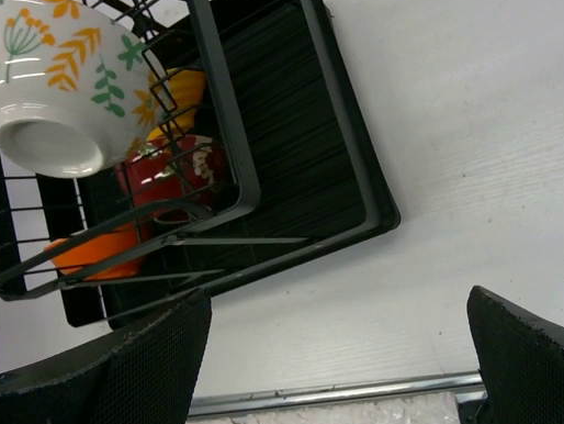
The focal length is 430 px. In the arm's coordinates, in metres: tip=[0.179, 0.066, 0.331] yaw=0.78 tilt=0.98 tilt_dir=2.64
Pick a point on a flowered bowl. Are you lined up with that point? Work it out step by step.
Flowered bowl: pixel (69, 102)
Spot straight below the gripper: (462, 268)
Offset right in the image: about -0.154 m
Offset up in the image: about 0.089 m
Image right, in the arm's axes = (cos(yaw), sin(yaw)) = (cos(0.78), sin(0.78)) = (0.711, 0.703)
Image up, in the arm's axes = (-sin(yaw), cos(yaw)) = (-0.703, 0.711)
Move = offset right * image right + offset up * image up = -0.154 * (0.711, 0.703) + 0.089 * (-0.703, 0.711) = (-0.172, -0.045) m
New position = tip + move = (0.179, 0.066) + (-0.172, -0.045) = (0.007, 0.021) m
Length of the move = sqrt((-0.172)^2 + (-0.045)^2) = 0.178 m
Lined up (within 0.02 m)? 0.178 >= 0.02, so no
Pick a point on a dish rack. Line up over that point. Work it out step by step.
Dish rack: pixel (304, 196)
Spot straight below the gripper: (462, 268)
Offset right in the image: about -0.167 m
Offset up in the image: about 0.078 m
Image right, in the arm's axes = (cos(yaw), sin(yaw)) = (cos(0.78), sin(0.78)) = (0.711, 0.703)
Image up, in the arm's axes = (-sin(yaw), cos(yaw)) = (-0.703, 0.711)
Move = offset right * image right + offset up * image up = -0.167 * (0.711, 0.703) + 0.078 * (-0.703, 0.711) = (-0.174, -0.062) m
New position = tip + move = (0.179, 0.066) + (-0.174, -0.062) = (0.005, 0.004) m
Length of the move = sqrt((-0.174)^2 + (-0.062)^2) = 0.185 m
Lined up before moving (within 0.02 m)? 0.185 >= 0.02, so no
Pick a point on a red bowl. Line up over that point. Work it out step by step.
Red bowl: pixel (150, 171)
Spot straight below the gripper: (462, 268)
Offset right in the image: about -0.268 m
Offset up in the image: about 0.091 m
Image right, in the arm's axes = (cos(yaw), sin(yaw)) = (cos(0.78), sin(0.78)) = (0.711, 0.703)
Image up, in the arm's axes = (-sin(yaw), cos(yaw)) = (-0.703, 0.711)
Move = offset right * image right + offset up * image up = -0.268 * (0.711, 0.703) + 0.091 * (-0.703, 0.711) = (-0.255, -0.124) m
New position = tip + move = (0.179, 0.066) + (-0.255, -0.124) = (-0.076, -0.058) m
Length of the move = sqrt((-0.255)^2 + (-0.124)^2) = 0.284 m
Lined up before moving (within 0.02 m)? 0.284 >= 0.02, so no
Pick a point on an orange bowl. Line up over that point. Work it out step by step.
Orange bowl: pixel (113, 243)
Spot straight below the gripper: (462, 268)
Offset right in the image: about -0.349 m
Offset up in the image: about 0.024 m
Image right, in the arm's axes = (cos(yaw), sin(yaw)) = (cos(0.78), sin(0.78)) = (0.711, 0.703)
Image up, in the arm's axes = (-sin(yaw), cos(yaw)) = (-0.703, 0.711)
Move = offset right * image right + offset up * image up = -0.349 * (0.711, 0.703) + 0.024 * (-0.703, 0.711) = (-0.265, -0.228) m
New position = tip + move = (0.179, 0.066) + (-0.265, -0.228) = (-0.086, -0.162) m
Length of the move = sqrt((-0.265)^2 + (-0.228)^2) = 0.350 m
Lined up before moving (within 0.02 m)? 0.350 >= 0.02, so no
